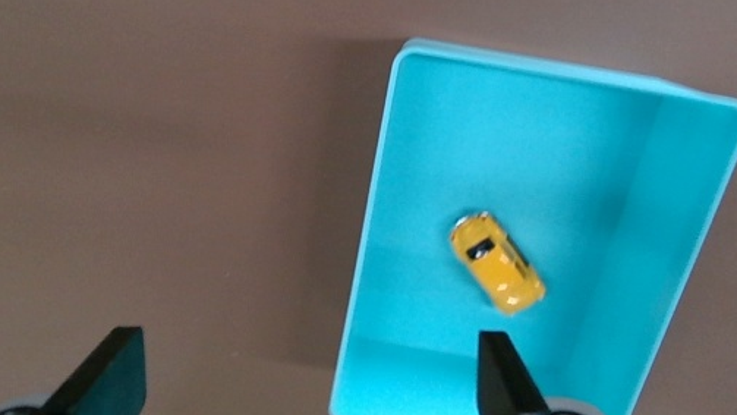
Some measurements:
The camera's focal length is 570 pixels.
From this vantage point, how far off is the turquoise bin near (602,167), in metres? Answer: 0.496 metres
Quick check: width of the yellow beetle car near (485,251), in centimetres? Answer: 4.7 centimetres
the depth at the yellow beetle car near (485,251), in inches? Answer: 19.4 inches
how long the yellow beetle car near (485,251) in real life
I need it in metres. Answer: 0.103 metres
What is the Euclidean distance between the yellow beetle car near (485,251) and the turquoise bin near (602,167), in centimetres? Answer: 12.7 centimetres
